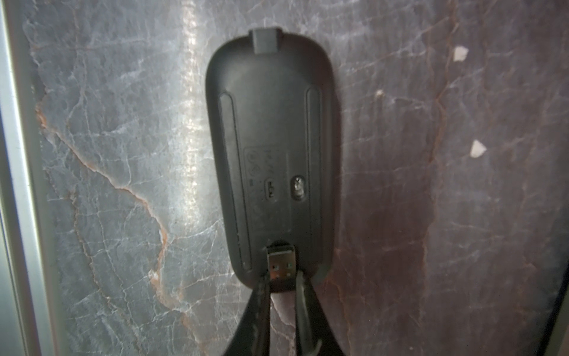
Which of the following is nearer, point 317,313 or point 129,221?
point 317,313

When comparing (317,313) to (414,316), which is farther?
(414,316)

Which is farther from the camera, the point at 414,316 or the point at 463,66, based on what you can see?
the point at 414,316

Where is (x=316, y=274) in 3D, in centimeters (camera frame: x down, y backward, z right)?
(5.0, -10.7, 1.9)

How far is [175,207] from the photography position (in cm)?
11.1

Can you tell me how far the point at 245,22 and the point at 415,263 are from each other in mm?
157

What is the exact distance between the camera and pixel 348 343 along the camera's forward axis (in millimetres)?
131

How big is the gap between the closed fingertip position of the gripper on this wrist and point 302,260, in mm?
16

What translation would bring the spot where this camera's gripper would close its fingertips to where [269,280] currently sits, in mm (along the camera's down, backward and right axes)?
(-3, -1, -6)

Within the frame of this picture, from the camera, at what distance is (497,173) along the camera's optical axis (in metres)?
0.114

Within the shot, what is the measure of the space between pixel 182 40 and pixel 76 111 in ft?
0.210

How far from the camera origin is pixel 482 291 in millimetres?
127

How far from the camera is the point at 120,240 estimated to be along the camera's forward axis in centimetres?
11.3

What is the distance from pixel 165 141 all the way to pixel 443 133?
5.88 inches

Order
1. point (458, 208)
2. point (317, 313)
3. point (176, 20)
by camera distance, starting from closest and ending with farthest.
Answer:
point (317, 313), point (176, 20), point (458, 208)

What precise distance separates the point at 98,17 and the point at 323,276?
16.2 centimetres

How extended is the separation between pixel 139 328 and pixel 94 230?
6.4 centimetres

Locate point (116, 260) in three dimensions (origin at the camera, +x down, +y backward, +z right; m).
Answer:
(0.046, -0.115, -0.096)

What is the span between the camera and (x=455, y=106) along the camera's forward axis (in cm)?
10.6

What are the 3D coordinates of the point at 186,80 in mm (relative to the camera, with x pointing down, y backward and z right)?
(-44, -99, -47)

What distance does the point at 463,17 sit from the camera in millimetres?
98

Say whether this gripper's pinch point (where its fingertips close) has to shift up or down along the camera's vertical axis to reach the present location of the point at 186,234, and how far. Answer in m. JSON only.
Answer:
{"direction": "up", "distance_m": 0.019}

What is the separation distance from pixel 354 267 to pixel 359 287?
0.044 ft

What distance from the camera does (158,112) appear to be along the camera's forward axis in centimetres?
10.2

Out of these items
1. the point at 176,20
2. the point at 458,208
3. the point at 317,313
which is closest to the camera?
the point at 317,313

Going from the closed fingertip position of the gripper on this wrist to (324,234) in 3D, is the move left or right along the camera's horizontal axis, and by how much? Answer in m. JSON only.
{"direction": "right", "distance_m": 0.022}

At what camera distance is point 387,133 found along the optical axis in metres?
0.107
